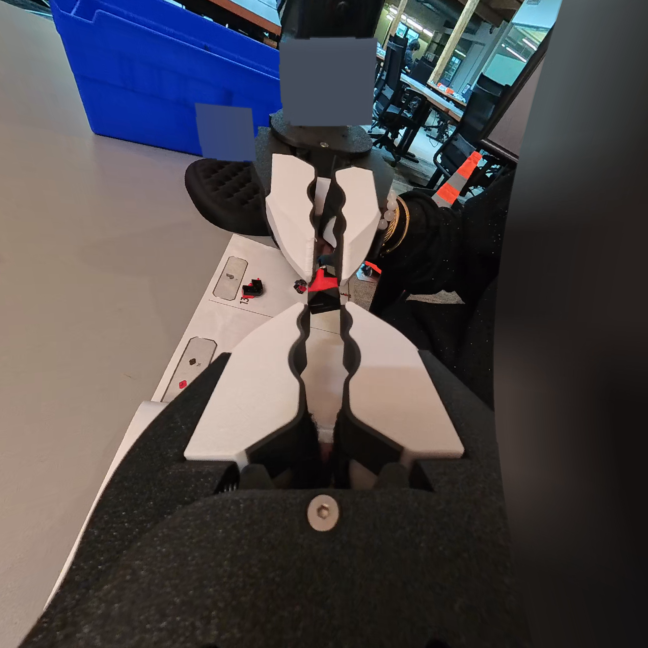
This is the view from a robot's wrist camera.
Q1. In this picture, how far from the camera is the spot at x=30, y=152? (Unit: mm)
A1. About 238 millimeters.

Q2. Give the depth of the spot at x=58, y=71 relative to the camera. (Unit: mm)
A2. About 353 millimeters.

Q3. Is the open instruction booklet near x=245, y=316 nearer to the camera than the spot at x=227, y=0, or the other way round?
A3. The open instruction booklet near x=245, y=316.

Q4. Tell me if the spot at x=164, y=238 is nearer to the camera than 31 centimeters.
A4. Yes.

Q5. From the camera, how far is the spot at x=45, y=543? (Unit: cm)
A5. About 10 centimeters.

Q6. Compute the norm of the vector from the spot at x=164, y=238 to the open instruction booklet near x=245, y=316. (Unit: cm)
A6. About 10 centimeters.

